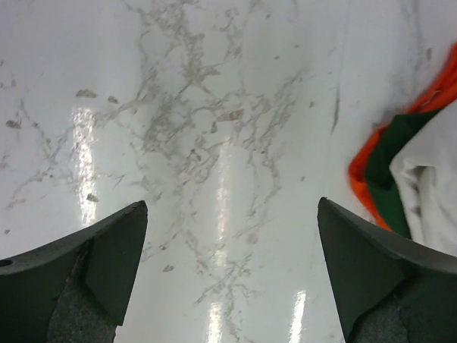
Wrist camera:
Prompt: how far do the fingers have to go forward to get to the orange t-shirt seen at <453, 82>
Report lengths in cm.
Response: 20.5 centimetres.

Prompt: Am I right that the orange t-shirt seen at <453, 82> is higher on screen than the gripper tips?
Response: Yes.

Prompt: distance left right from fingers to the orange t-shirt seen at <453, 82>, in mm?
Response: Right by 247 millimetres.

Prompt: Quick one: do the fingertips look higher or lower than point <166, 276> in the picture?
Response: Higher.

